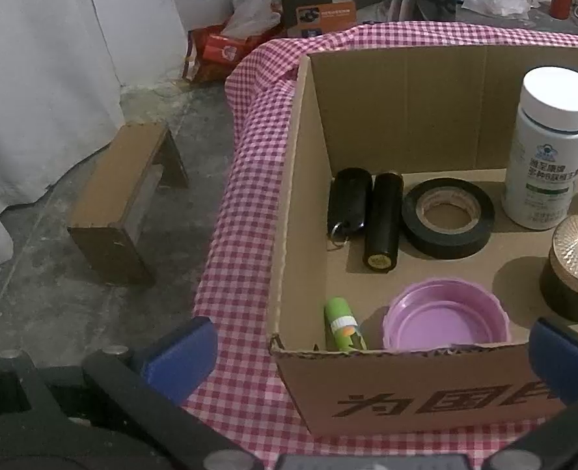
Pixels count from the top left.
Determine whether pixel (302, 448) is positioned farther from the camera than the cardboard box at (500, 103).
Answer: no
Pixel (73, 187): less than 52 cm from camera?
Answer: no
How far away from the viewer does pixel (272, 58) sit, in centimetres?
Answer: Its depth is about 51.5 cm.
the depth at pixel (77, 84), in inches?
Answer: I'd say 47.0 in.
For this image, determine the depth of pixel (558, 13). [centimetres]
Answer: Its depth is about 144.5 cm.
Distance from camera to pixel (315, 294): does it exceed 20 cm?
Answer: yes
